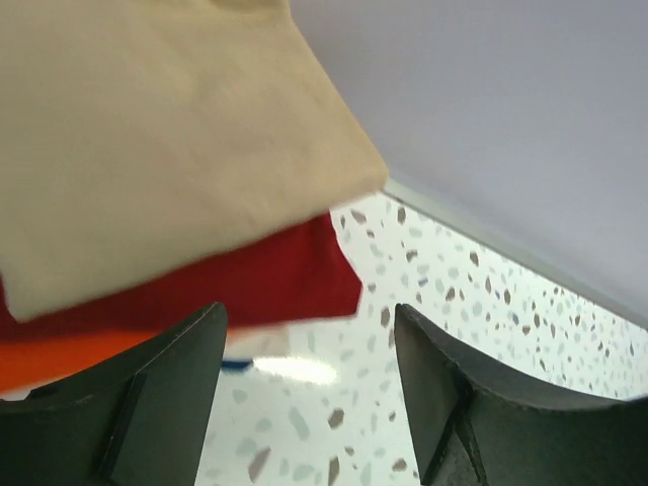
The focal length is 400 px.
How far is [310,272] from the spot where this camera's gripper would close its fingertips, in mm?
106

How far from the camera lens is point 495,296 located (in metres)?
0.517

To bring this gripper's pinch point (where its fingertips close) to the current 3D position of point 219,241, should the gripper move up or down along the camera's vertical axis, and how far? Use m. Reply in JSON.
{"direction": "up", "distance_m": 0.027}

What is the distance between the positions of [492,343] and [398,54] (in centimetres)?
37.0

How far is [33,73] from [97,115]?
0.034 m

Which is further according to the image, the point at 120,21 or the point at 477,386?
the point at 120,21

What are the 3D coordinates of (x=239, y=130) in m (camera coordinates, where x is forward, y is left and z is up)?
(0.234, 0.054, 0.069)

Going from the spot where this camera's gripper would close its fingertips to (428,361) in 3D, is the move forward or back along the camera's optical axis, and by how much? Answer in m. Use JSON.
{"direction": "back", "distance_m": 0.049}

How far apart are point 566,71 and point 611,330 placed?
1.853 ft

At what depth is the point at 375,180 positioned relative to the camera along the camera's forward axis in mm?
269

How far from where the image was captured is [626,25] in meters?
0.237

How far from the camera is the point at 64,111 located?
0.625ft

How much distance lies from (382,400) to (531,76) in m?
0.314

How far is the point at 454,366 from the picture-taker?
8.7cm

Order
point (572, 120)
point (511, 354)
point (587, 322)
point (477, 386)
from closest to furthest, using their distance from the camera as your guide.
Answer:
1. point (477, 386)
2. point (572, 120)
3. point (511, 354)
4. point (587, 322)

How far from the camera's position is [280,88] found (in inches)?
10.28

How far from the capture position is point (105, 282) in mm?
180

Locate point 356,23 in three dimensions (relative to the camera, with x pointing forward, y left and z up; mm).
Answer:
(277, -19, 157)

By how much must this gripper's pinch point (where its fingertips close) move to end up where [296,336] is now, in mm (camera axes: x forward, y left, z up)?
(210, 23, -58)

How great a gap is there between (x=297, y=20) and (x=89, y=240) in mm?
215

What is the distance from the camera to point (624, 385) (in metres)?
0.656

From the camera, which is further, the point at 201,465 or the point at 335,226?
the point at 335,226

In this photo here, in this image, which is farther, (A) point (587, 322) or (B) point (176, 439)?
(A) point (587, 322)

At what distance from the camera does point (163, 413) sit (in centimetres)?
9.1

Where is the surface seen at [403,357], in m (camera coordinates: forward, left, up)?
(0.130, -0.024, -0.037)

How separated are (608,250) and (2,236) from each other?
2.054 feet

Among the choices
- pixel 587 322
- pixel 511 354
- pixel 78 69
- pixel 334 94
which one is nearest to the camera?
pixel 78 69
